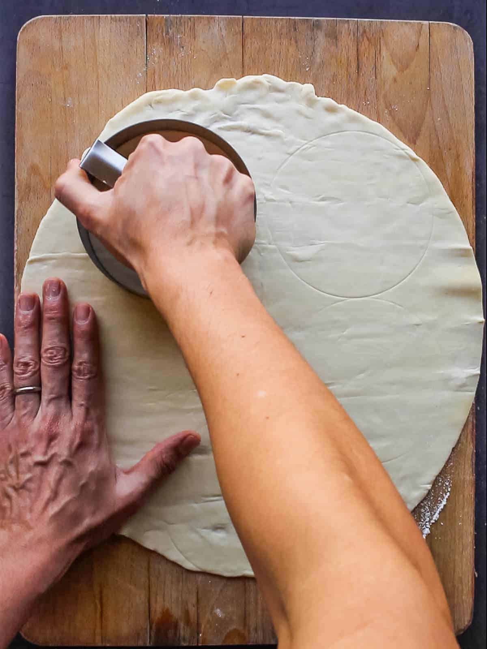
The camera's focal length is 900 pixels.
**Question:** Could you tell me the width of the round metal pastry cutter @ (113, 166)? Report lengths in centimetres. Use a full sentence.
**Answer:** To fit around the round metal pastry cutter @ (113, 166), the fingers should spread 12.1 centimetres.

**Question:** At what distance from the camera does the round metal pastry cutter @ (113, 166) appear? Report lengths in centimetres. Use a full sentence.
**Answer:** The round metal pastry cutter @ (113, 166) lies at roughly 57.9 centimetres from the camera.

